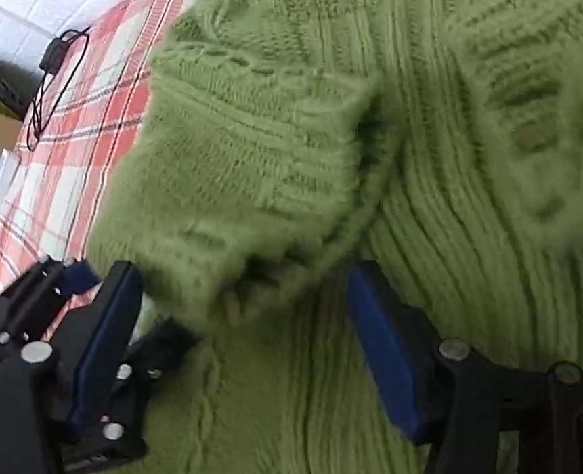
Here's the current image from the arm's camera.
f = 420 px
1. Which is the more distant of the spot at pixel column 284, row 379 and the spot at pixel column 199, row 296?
The spot at pixel column 284, row 379, it's more distant.
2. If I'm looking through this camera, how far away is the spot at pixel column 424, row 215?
It's 115mm away.
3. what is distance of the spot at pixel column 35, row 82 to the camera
Maybe 968mm.
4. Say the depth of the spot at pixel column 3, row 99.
907mm from the camera.
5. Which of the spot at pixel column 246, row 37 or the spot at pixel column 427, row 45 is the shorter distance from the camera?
That's the spot at pixel column 427, row 45.
